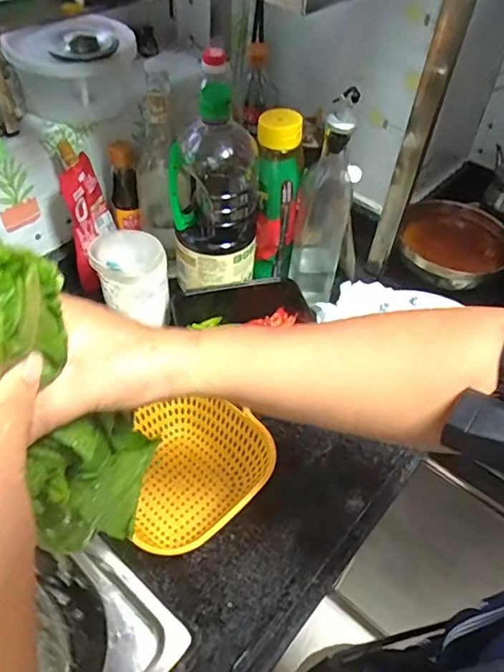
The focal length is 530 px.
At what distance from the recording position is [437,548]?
809mm

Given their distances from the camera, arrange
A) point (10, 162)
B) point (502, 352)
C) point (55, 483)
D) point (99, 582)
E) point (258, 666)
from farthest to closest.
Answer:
point (10, 162)
point (99, 582)
point (258, 666)
point (55, 483)
point (502, 352)

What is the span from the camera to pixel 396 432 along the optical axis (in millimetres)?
322

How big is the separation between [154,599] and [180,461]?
0.138 m

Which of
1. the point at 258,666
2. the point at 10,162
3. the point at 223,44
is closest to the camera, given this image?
the point at 258,666

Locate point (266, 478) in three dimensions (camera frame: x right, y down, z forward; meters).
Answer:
(0.014, 0.136, 0.507)

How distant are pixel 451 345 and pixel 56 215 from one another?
580 mm

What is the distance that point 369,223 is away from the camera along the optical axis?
84.7cm

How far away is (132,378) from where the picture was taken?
0.298 m

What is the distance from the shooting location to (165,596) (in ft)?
1.621

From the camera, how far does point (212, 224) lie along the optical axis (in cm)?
62.6

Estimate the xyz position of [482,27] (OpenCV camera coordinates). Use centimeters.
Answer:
(42.4, -56.7, 97.3)

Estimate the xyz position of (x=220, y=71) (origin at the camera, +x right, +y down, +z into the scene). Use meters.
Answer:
(-0.042, -0.348, 0.694)

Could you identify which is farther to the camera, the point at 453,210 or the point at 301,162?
the point at 453,210

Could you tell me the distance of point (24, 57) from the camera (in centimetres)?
60.2

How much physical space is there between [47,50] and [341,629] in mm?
1194

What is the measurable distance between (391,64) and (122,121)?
0.368 metres

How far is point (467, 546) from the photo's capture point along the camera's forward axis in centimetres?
79.5

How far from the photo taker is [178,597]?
1.619ft

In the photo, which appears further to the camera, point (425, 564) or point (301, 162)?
point (425, 564)

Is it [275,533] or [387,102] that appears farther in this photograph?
[387,102]

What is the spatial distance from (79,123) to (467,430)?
23.73 inches

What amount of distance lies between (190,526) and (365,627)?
84.7 cm
